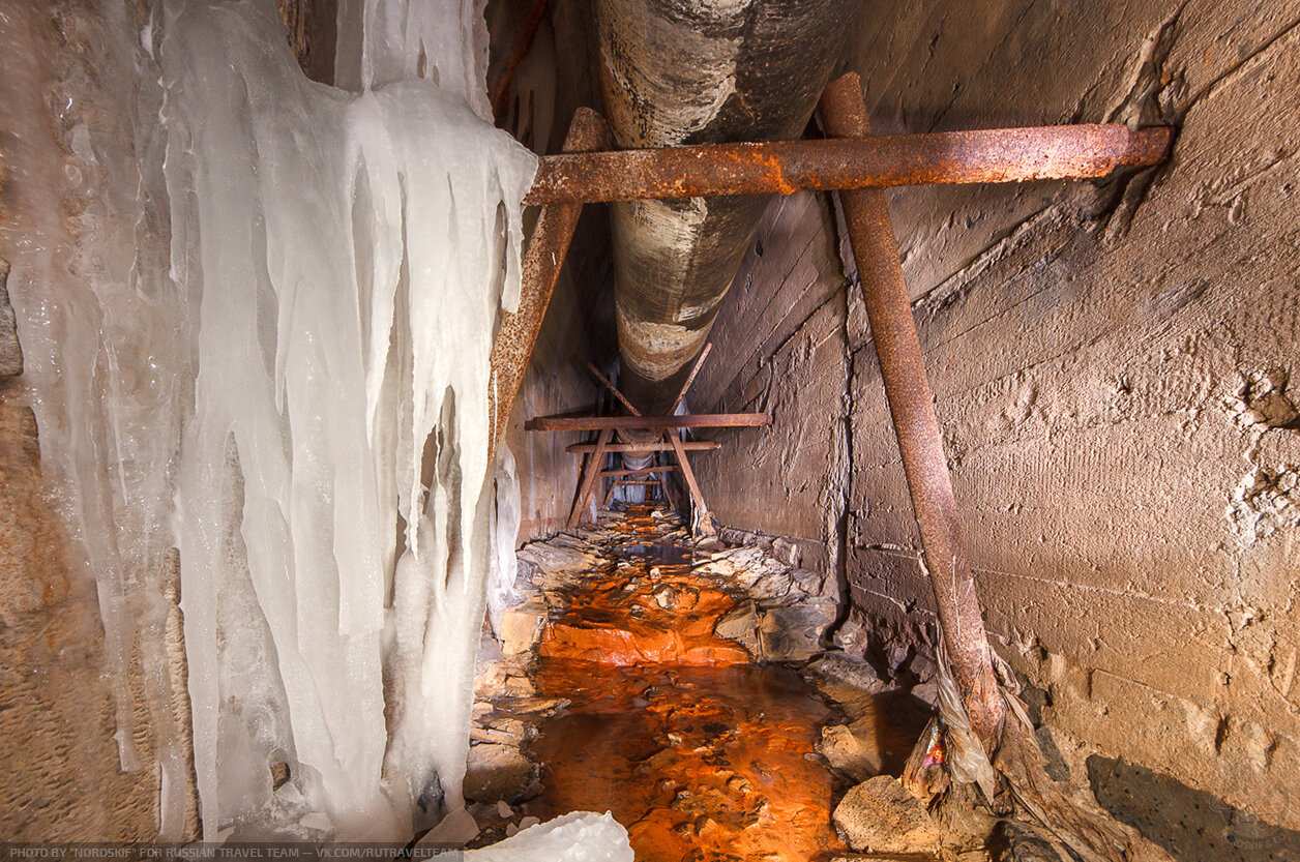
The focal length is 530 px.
### What would a ruler say the wooden plank @ [649, 421] is, lengthwise? Use cm. Number only.
171

### Find the true width of the rusted pipe @ [914, 426]. Use cm. Number only.
11

### how far between the rusty horizontal girder @ [847, 161] and the rusted pipe @ [914, 426]
Use cm. Number only.
73

### distance from camera to the rusted pipe @ [914, 426]? Use cm. Number only.
150

